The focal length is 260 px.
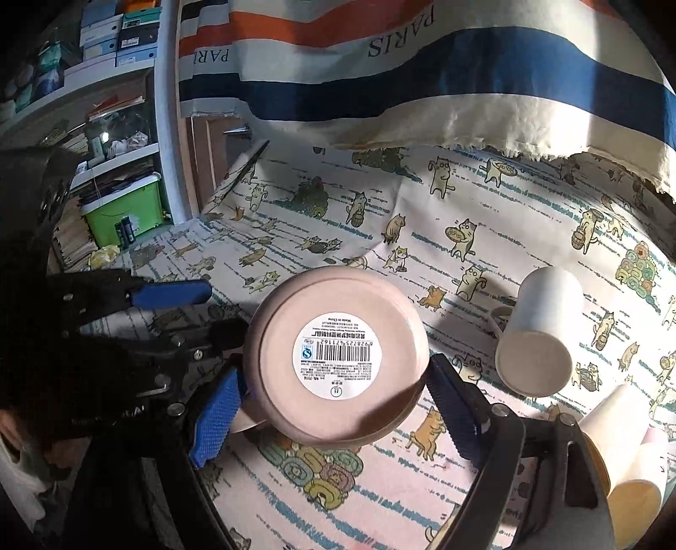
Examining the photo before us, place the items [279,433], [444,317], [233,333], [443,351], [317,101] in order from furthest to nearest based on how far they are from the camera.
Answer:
[317,101] → [444,317] → [443,351] → [279,433] → [233,333]

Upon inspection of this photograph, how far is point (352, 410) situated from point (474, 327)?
197 millimetres

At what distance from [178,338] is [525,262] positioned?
336 millimetres

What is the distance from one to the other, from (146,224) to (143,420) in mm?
1363

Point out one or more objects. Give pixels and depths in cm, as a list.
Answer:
- cat cloth (422, 487): 12.5 cm
- white cup (536, 334): 14.5 cm
- round white sticker (336, 356): 9.9 cm

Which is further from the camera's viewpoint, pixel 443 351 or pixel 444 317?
pixel 444 317

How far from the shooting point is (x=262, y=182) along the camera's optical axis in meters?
0.435

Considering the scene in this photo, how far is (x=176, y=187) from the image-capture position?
1.081 meters

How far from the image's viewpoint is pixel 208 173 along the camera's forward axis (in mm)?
1156

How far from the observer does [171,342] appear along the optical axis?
98mm

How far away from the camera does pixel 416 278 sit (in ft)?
0.989

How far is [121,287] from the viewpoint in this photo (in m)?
0.122

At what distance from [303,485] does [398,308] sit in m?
0.128

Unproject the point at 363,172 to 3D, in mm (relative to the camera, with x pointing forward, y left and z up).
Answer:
(345, -35, 161)

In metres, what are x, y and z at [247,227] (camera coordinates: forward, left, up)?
(0.424, 0.157, 0.100)

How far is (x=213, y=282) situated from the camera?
28.7 cm

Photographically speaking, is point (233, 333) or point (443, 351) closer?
point (233, 333)

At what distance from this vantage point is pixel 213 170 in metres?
1.149
